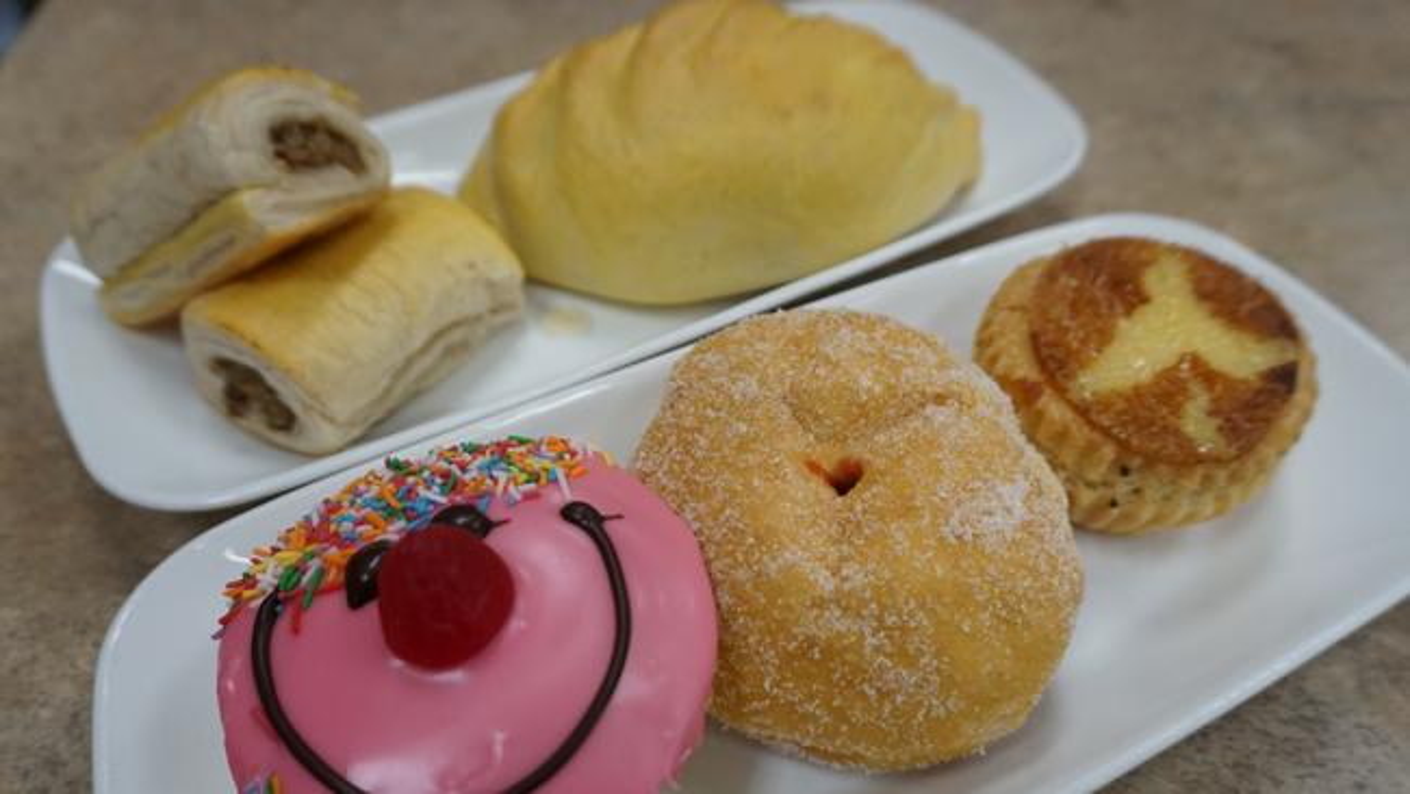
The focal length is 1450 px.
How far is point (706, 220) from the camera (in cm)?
37.7
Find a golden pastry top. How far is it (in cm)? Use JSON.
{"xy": [1163, 348], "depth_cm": 32.4}
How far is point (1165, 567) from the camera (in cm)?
32.8
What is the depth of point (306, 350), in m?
0.33
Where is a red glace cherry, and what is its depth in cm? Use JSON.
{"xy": [441, 597], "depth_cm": 23.5}
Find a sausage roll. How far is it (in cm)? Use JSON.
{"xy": [350, 319], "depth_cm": 33.9}
